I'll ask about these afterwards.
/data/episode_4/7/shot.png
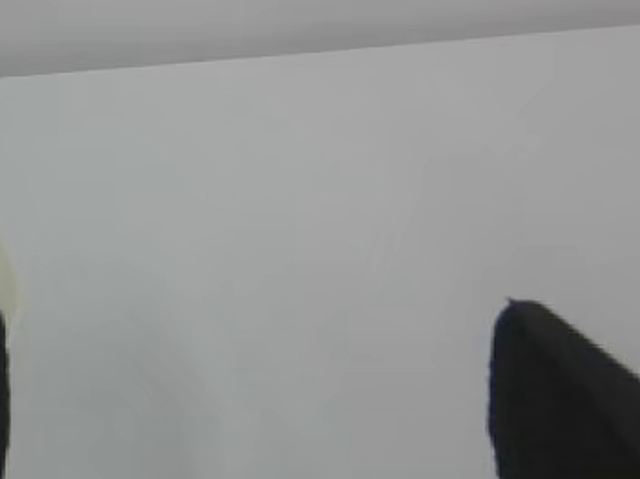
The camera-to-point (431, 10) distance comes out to 49 cm.
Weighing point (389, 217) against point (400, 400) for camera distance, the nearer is point (400, 400).
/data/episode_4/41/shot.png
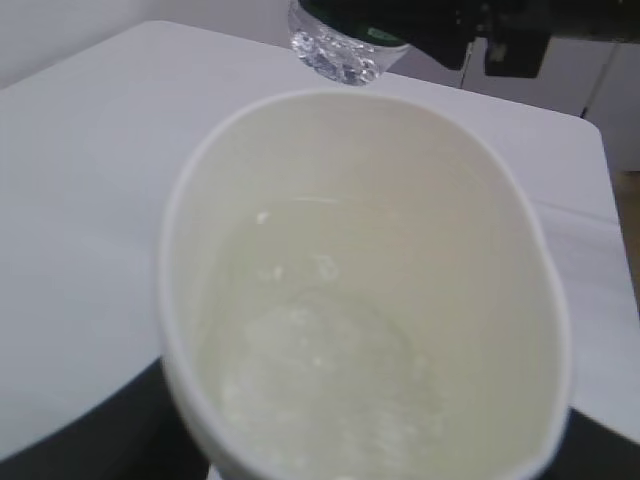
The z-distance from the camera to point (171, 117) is 48 cm.
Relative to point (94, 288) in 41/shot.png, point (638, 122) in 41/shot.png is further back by 141 cm.
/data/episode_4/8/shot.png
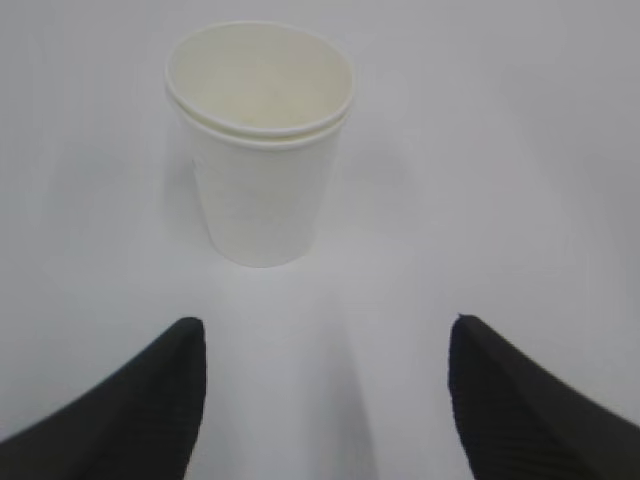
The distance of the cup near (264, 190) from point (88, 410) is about 11 cm.
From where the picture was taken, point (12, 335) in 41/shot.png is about 28 cm away.
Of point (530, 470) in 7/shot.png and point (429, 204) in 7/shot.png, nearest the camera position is point (530, 470) in 7/shot.png.
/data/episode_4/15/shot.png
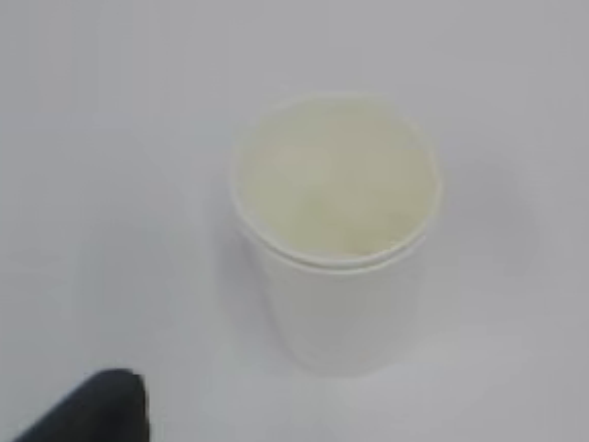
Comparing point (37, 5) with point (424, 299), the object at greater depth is point (37, 5).
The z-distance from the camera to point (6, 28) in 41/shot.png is 48 cm.
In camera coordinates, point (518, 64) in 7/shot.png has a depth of 46 cm.
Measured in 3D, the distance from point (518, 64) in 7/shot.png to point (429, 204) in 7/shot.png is 14 cm.
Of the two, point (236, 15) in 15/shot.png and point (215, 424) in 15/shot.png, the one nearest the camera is point (215, 424) in 15/shot.png.
